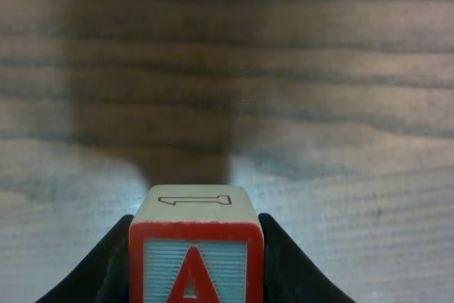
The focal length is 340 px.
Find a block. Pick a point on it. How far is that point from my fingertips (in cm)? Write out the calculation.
Where the fingertips would meet: at (186, 235), depth ≈ 9.5 cm
Block: at (194, 228), depth ≈ 7.0 cm
Forward = object depth - fingertip depth = 7.0 - 9.5 = -2.5 cm
Right of the fingertips ≈ 0.2 cm
Down from the fingertips ≈ -1.0 cm
Straight-line distance = √(forward² + right² + down²) = √((-2.5)² + 0.2² + (-1.0)²) = 2.7 cm
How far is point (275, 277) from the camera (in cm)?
6.5
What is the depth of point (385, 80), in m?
0.116
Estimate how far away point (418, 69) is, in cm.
11.6
